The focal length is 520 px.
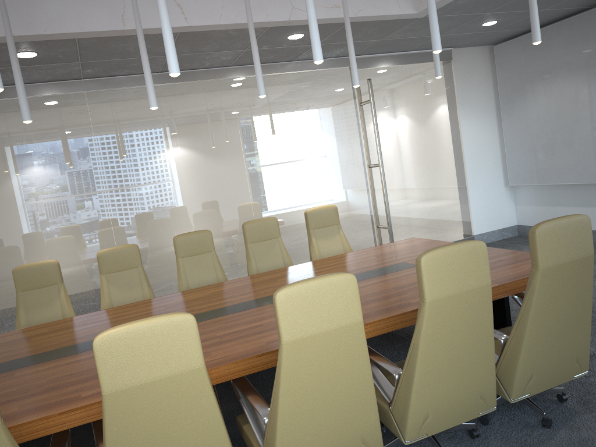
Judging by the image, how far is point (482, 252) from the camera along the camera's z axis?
2810mm

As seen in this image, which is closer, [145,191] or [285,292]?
[285,292]

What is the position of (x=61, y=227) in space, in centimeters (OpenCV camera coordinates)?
(-313, 5, 684)

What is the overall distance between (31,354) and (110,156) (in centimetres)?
378

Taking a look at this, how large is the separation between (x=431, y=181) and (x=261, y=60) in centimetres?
360

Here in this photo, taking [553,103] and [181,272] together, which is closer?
[181,272]

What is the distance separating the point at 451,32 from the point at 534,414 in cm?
582

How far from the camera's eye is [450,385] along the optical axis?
9.71 feet

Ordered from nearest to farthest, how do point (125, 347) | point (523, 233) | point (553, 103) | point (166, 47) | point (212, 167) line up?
1. point (125, 347)
2. point (166, 47)
3. point (212, 167)
4. point (553, 103)
5. point (523, 233)

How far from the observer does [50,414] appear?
266cm

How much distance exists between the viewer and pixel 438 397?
295 cm

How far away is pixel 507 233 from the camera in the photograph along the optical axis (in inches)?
376

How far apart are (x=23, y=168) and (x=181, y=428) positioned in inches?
216

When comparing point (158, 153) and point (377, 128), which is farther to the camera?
point (377, 128)

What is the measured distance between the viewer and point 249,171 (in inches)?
304

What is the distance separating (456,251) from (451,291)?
8.6 inches

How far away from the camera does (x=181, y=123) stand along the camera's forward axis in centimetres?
733

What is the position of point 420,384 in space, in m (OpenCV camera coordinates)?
(0.68, 0.89, 2.86)

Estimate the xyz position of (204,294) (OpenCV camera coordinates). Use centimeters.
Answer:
(-88, 67, 484)

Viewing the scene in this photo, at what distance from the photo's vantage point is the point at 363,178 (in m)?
8.41

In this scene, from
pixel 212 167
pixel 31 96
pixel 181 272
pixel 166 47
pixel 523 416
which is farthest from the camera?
pixel 212 167

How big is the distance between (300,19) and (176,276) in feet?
12.8

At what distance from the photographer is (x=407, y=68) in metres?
8.64
